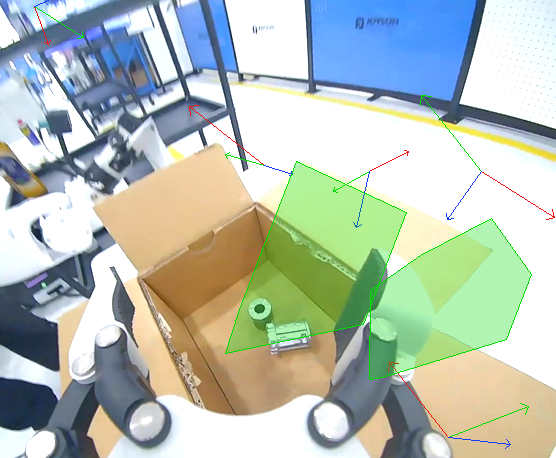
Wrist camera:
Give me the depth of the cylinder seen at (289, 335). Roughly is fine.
Approx. 38 centimetres.
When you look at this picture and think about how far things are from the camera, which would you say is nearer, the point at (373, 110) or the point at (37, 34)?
The point at (37, 34).
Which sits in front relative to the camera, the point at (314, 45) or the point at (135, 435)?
The point at (135, 435).
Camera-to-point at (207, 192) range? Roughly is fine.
Approx. 41 centimetres.
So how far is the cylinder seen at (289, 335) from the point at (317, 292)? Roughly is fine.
Approx. 8 centimetres.
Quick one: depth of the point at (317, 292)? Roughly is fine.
Approx. 42 centimetres.
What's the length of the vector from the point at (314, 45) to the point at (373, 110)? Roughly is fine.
Approx. 93 centimetres.
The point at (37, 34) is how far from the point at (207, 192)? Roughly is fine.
Approx. 56 centimetres.
